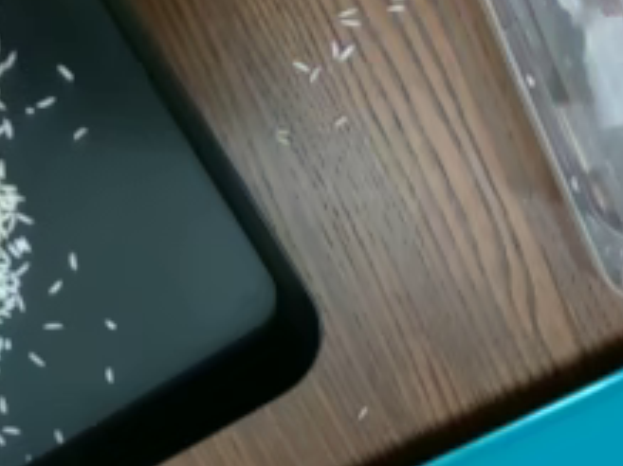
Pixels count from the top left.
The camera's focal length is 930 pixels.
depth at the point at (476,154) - 350 millimetres.
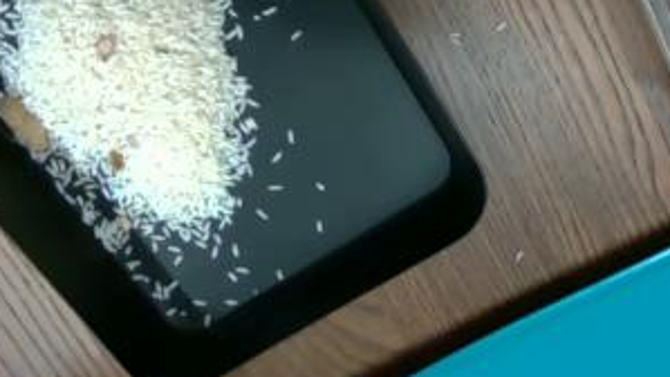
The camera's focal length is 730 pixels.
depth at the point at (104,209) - 356 millimetres.
